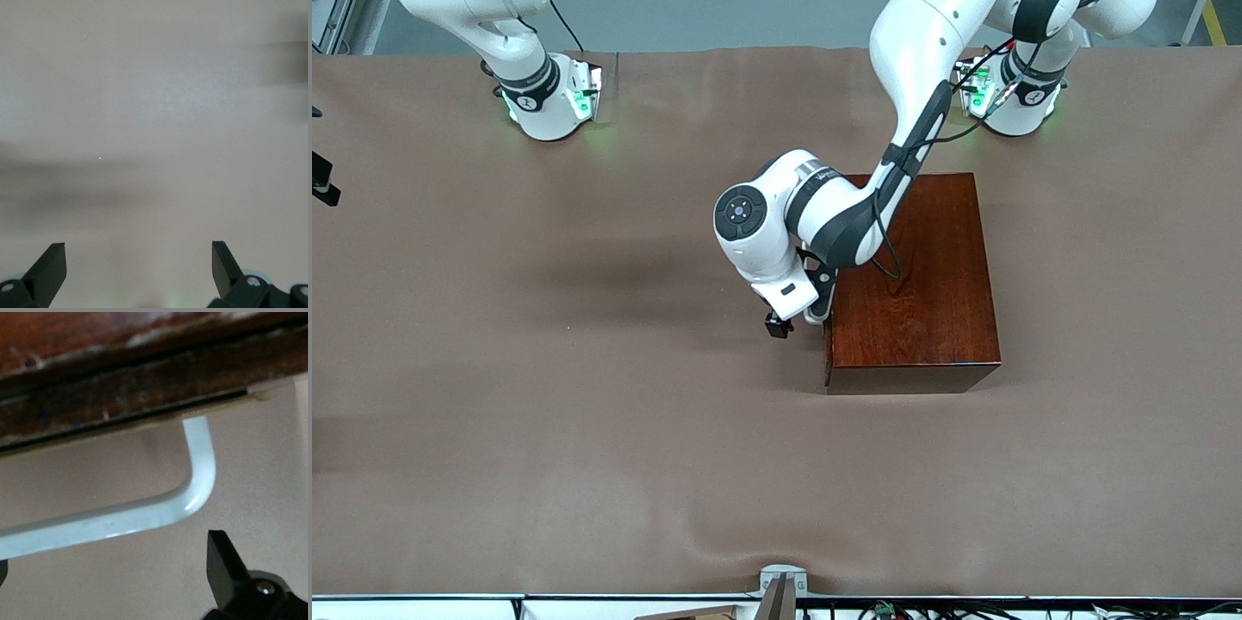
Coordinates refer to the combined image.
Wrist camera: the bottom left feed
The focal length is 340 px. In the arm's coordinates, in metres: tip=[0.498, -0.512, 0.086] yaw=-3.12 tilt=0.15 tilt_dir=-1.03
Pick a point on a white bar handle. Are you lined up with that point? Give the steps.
White bar handle: pixel (107, 522)
Spot straight below the gripper: (124, 506)
Error right in the image ≈ 0.010 m (as if seen from straight overhead; perspective puts the point's pixel left of the landing spot)
Error up in the image ≈ 0.028 m (as if seen from straight overhead; perspective puts the point's pixel below the landing spot)
Image right, in the arm's axes = (cos(yaw), sin(yaw)) = (cos(-3.12), sin(-3.12)) = (-1.000, -0.022)
Image up, in the arm's axes = (-sin(yaw), cos(yaw)) = (0.022, -1.000)
Move = error right × image right + error up × image up = 0.010 × (-1.000, -0.022) + 0.028 × (0.022, -1.000) = (-0.009, -0.028) m
New position = tip + move = (0.498, -0.512) + (-0.009, -0.028) = (0.489, -0.540) m
Length of the move = √((-0.009)² + (-0.028)²) = 0.029 m
Lined up (within 0.02 m)? 0.029 ≥ 0.02, so no
